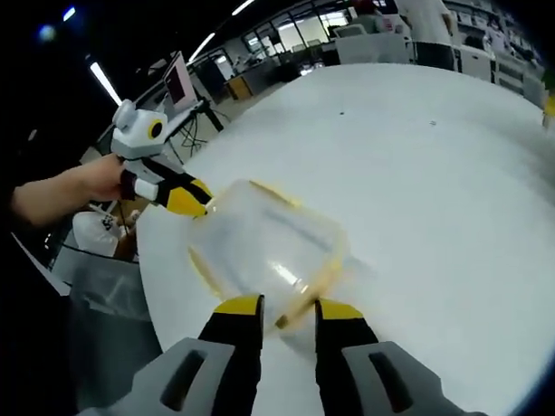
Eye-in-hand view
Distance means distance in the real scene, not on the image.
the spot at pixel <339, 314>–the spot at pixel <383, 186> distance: 0.196m
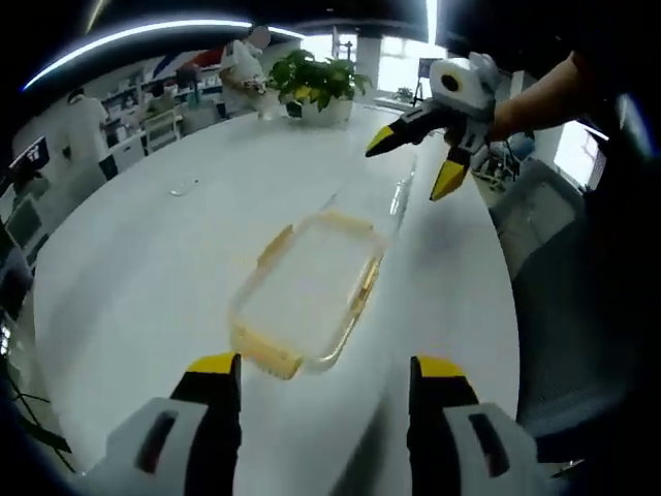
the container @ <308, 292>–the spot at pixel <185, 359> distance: 0.137m
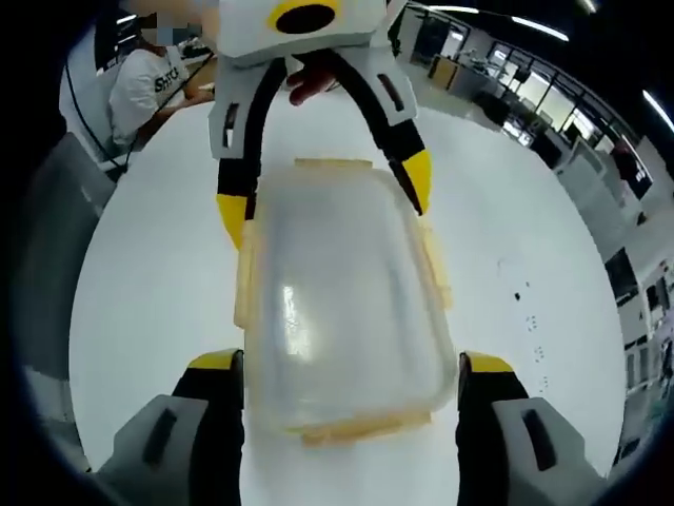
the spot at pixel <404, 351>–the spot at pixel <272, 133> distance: 0.340m
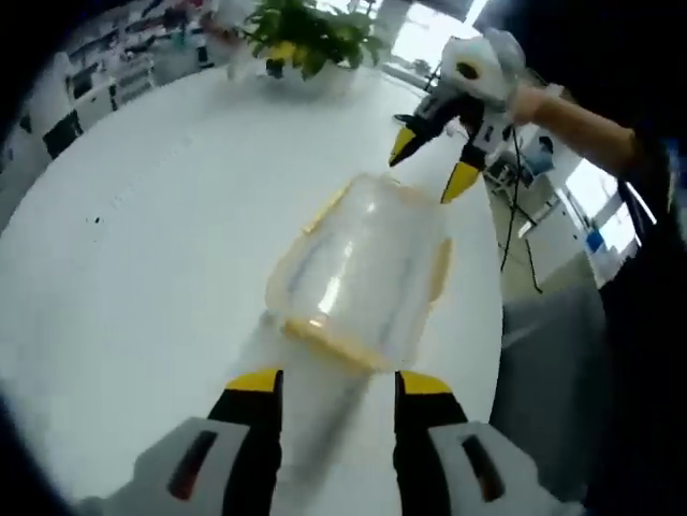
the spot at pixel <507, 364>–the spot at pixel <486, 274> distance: 0.151m
